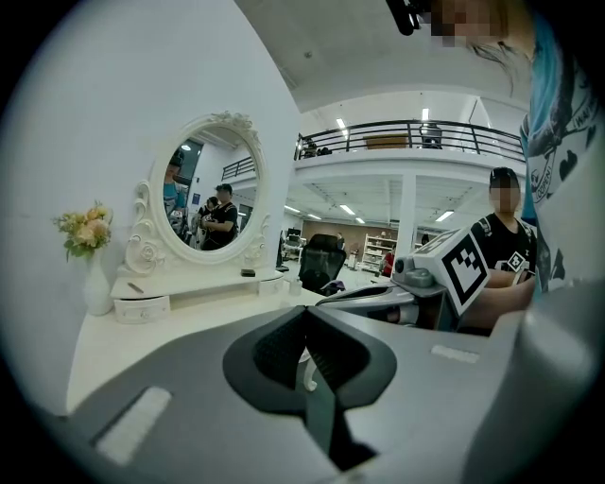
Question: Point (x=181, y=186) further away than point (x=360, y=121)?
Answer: no

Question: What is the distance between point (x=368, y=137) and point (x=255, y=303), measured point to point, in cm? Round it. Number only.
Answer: 351

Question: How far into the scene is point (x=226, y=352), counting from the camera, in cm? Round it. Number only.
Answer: 5

